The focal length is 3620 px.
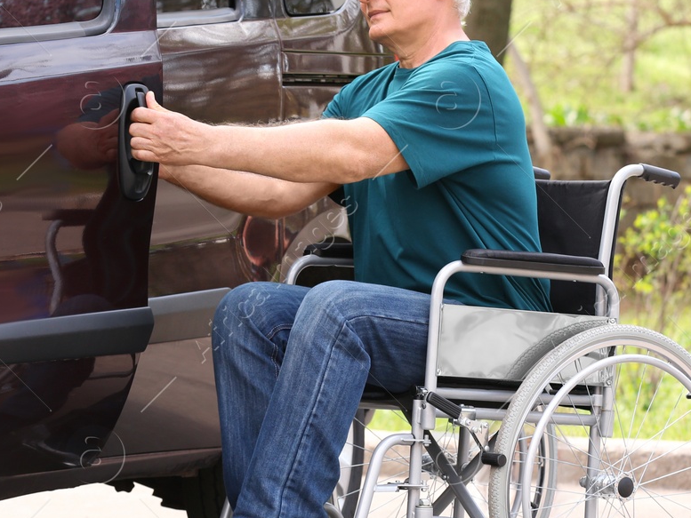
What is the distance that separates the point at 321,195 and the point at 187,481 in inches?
53.8

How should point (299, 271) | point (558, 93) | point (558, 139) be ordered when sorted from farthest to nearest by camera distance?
point (558, 93)
point (558, 139)
point (299, 271)

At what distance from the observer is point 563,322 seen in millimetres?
8644

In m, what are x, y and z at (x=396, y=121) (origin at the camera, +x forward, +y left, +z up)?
(8.29, -0.12, 0.32)

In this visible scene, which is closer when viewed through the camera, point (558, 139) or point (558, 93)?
point (558, 139)

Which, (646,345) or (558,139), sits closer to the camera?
(646,345)

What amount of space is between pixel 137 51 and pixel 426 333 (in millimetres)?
1010

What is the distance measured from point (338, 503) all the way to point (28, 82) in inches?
68.7

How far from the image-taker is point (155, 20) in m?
8.78

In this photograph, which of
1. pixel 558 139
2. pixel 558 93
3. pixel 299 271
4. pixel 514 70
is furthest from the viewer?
pixel 558 93

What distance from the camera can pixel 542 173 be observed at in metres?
9.91

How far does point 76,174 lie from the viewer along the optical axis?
8.06 m

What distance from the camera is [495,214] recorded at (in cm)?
862

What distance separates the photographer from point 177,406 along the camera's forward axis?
894 cm

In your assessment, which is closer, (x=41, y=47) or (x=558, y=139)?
(x=41, y=47)

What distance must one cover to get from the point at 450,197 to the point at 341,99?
0.90 meters

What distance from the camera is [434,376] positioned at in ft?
26.3

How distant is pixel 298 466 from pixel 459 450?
2.54ft

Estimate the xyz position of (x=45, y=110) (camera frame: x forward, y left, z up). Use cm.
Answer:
(794, 66, 33)

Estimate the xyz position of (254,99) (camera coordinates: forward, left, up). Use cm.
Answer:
(942, 24, 42)

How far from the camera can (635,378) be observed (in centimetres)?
1789

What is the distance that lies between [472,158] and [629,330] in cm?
54

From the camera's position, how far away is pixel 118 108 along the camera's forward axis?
831 centimetres
